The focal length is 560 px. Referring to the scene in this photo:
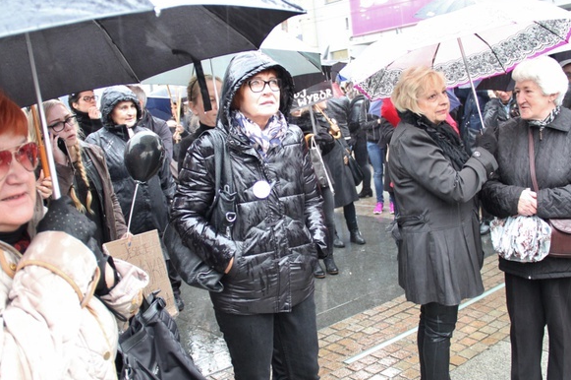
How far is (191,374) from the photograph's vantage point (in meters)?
1.99

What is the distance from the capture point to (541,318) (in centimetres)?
320

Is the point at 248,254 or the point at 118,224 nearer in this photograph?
the point at 248,254

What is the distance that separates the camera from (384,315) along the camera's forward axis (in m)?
4.95

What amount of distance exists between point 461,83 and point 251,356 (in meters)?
2.55

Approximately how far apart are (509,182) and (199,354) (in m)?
2.75

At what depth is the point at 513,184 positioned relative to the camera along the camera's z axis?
3.14m

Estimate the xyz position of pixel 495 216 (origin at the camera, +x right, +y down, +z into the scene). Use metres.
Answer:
(1.23, 0.15, 3.26)

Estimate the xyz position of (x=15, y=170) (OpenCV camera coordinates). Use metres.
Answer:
(-0.74, -0.05, 1.58)

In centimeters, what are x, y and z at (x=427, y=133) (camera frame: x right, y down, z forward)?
(78, -31, 310)

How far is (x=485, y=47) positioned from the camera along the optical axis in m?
3.96

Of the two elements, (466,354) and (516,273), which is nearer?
(516,273)

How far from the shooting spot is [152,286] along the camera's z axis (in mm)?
3039

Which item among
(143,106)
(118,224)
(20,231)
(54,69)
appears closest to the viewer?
(20,231)

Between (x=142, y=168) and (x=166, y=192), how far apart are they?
218cm

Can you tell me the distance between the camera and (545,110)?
9.82 ft

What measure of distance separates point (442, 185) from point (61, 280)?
205 cm

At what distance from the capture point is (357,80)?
3.23m

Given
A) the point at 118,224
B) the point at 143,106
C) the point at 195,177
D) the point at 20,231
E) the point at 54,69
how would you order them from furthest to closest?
the point at 143,106, the point at 118,224, the point at 195,177, the point at 54,69, the point at 20,231

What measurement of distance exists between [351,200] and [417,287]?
3784 mm

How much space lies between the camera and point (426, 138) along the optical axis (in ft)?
10.1

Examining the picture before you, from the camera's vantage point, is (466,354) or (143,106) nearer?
(466,354)

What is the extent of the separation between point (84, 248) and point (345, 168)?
17.8 feet
